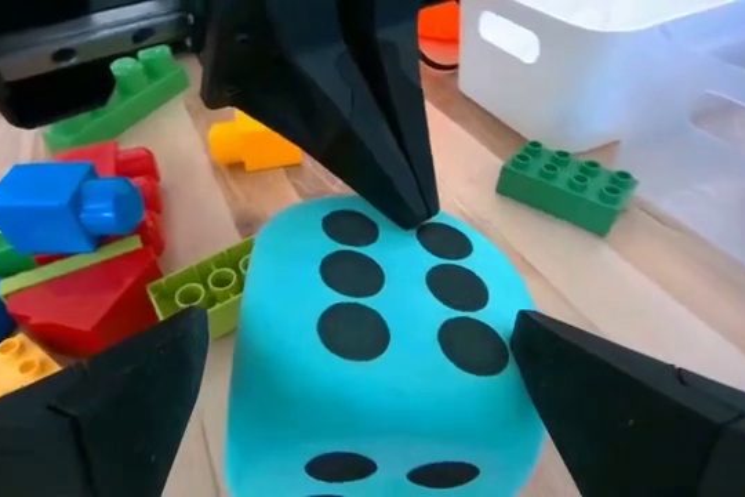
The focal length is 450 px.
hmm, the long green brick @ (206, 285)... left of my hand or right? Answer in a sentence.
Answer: In the photo, the long green brick @ (206, 285) is found to the left of the gripper.
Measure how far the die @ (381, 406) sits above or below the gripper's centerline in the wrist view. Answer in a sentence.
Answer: In the wrist view, the vertical jog that puts the tool tip in line with the die @ (381, 406) is 0.9 centimeters down.
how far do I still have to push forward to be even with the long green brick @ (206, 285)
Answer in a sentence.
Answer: Measured along the approach axis, the fingertips are short of the long green brick @ (206, 285) by 10.1 centimeters.
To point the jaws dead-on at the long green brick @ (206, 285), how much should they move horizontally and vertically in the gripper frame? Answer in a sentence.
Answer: The alignment correction needed for the long green brick @ (206, 285) in gripper coordinates is 6.7 centimeters left and 3.6 centimeters down.
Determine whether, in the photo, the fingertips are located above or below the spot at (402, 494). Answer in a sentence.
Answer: The fingertips appear above the spot at (402, 494) in the photo.
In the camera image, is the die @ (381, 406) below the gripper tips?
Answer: Yes.
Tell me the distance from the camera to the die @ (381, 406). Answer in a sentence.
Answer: The distance between the lens and the die @ (381, 406) is 9.5 centimeters.
